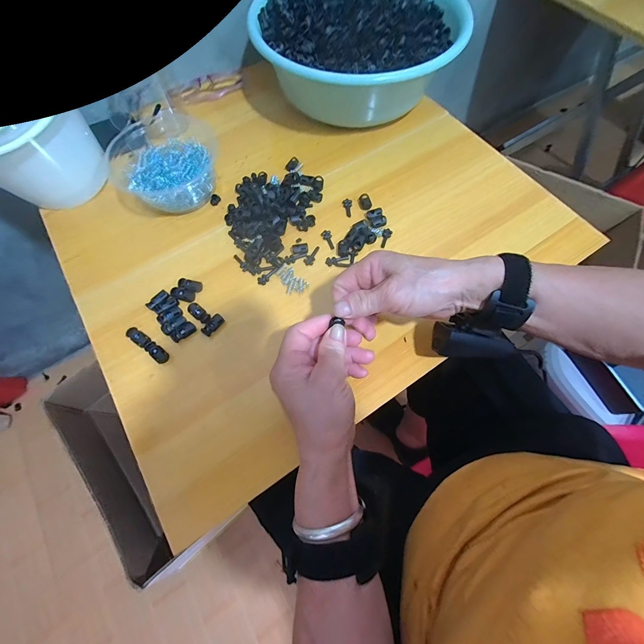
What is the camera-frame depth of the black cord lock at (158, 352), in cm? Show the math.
Edge pixels: (148, 343), (166, 362)
True size across the line of sight ≈ 2.9 cm
Size in pixels = √((166 - 148)² + (362 - 343)²) = 26 px
Focal length ≈ 290 px
Distance = focal length · true size / size in pixels = 290 · 2.9 / 26 = 32.3 cm
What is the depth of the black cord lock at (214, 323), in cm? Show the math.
Edge pixels: (202, 333), (222, 316)
True size across the line of sight ≈ 2.9 cm
Size in pixels = √((222 - 202)² + (333 - 316)²) = 26 px
Distance = focal length · true size / size in pixels = 290 · 2.9 / 26 = 32.3 cm
